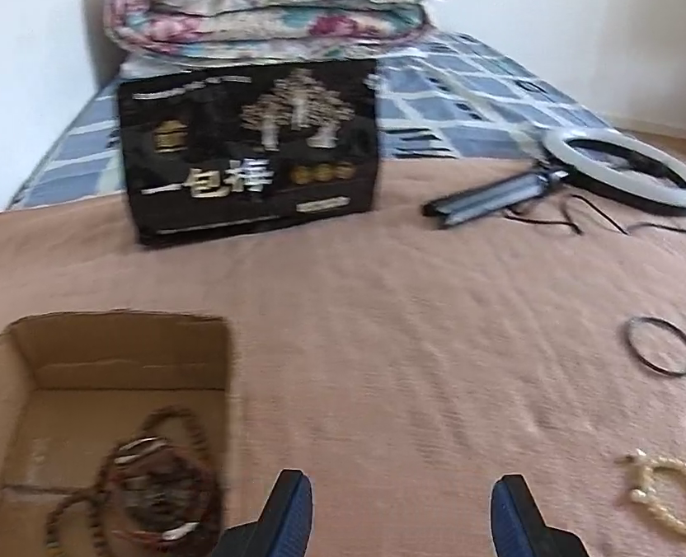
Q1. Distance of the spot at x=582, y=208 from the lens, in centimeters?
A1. 53.0 centimeters

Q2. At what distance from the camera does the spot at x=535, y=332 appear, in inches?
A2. 14.4 inches

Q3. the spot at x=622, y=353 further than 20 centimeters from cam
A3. yes

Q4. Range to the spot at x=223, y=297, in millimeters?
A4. 393 millimeters

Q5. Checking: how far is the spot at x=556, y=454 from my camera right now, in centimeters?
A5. 27.8 centimeters

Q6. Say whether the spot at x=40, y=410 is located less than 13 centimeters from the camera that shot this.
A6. no

